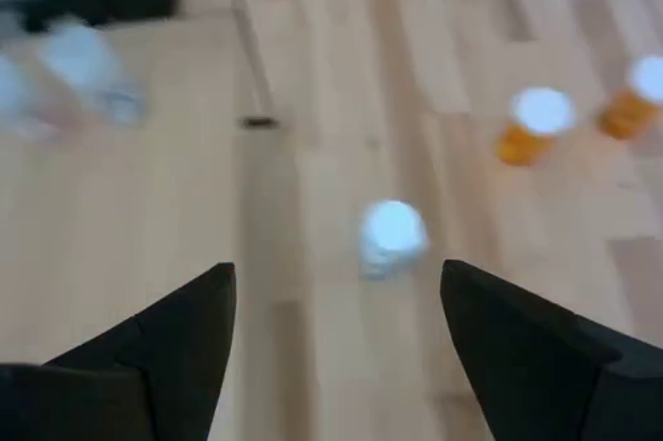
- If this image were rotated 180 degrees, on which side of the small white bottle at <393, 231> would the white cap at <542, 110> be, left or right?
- left
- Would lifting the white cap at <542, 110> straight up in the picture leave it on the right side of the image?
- yes
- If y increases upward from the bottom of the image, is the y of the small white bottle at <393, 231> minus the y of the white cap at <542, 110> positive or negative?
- negative
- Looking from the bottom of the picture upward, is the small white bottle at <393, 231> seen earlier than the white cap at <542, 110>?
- yes
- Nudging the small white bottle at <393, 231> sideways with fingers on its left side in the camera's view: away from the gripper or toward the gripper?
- away from the gripper
